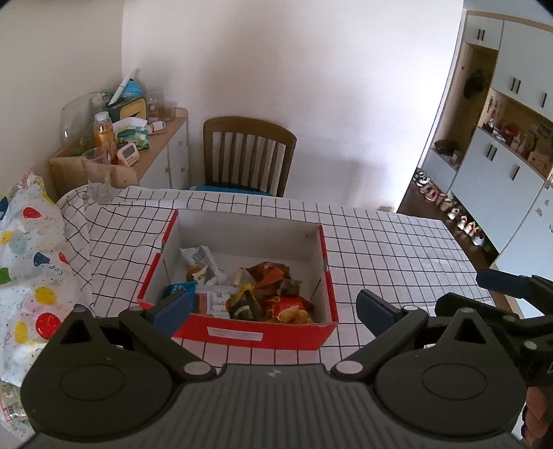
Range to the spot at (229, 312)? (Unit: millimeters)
About 379 mm.
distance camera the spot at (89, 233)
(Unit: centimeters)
The depth is 48.7 cm.
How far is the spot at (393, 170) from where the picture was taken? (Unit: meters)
I'd estimate 1.301 m.
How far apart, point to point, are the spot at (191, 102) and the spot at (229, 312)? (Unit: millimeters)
It's about 1010 mm.
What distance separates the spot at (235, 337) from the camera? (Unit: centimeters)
Roughly 34.3 cm.
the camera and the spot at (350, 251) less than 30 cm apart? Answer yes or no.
No.
